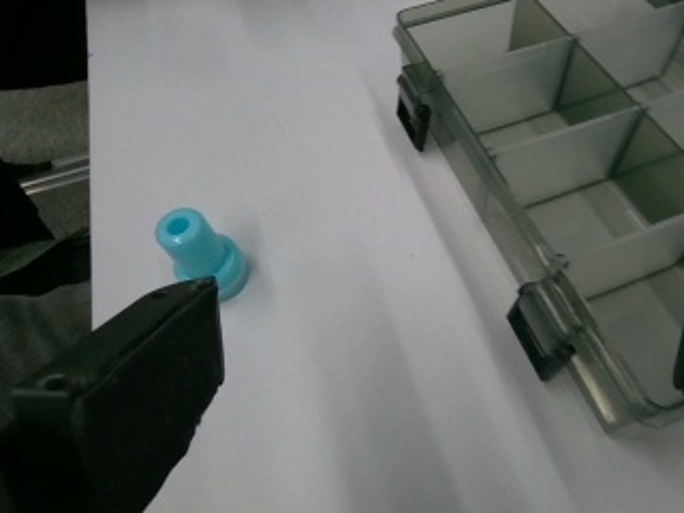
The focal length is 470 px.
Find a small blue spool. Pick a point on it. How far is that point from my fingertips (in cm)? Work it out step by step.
Where the fingertips would meet: at (437, 283), depth: about 11.2 cm
Small blue spool: at (204, 253), depth: about 16.9 cm
Forward = object depth - fingertip depth = 16.9 - 11.2 = 5.7 cm
Right of the fingertips: about -8.1 cm
Down from the fingertips: about -0.8 cm
Straight-line distance = sqrt(forward^2 + right^2 + down^2) = sqrt(5.7^2 + (-8.1)^2 + (-0.8)^2) = 9.9 cm
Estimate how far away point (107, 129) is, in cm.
24.8
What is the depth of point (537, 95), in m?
0.219
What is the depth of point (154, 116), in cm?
25.1
